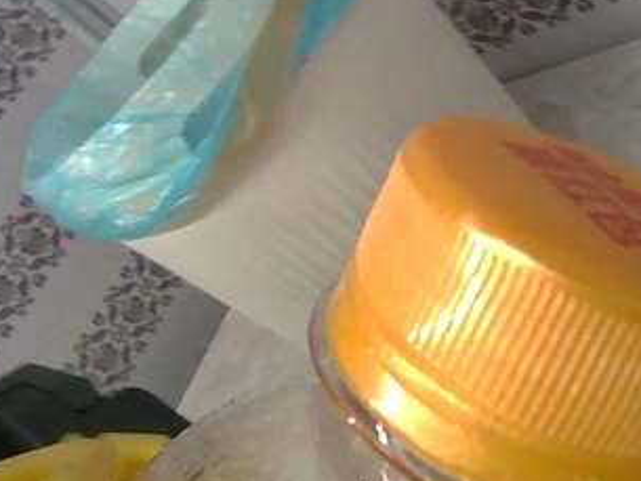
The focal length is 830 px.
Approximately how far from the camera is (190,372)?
3.145 feet

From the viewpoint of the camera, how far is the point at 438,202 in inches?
2.38

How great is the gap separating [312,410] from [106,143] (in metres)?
0.371

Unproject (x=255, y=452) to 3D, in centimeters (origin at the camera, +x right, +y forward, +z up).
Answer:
(-0.5, 7.1, -1.7)

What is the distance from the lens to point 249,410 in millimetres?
77

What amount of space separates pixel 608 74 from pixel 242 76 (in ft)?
1.215

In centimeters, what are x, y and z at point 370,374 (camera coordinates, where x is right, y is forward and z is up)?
(0.4, 6.4, -1.0)

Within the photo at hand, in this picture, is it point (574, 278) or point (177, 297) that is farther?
point (177, 297)

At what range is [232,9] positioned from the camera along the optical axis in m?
0.395

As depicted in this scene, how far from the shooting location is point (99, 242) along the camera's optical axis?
90.9cm

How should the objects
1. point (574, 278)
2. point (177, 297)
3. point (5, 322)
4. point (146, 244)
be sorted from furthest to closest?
1. point (177, 297)
2. point (5, 322)
3. point (146, 244)
4. point (574, 278)

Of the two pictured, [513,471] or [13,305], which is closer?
[513,471]

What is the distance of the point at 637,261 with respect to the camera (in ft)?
0.198

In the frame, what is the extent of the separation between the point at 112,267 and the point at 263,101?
552 mm

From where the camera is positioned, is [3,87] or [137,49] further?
[3,87]

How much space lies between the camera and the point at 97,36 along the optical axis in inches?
36.21

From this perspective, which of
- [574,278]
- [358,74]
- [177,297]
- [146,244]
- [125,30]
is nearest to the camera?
[574,278]

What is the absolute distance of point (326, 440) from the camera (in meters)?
0.066

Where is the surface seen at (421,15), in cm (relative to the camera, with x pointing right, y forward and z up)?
(5.9, 47.7, 13.3)

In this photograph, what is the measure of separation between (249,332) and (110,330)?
0.547 feet

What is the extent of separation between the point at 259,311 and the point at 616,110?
31.3cm

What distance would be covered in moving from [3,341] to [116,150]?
489 mm

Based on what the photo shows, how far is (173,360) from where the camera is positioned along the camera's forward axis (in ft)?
3.109
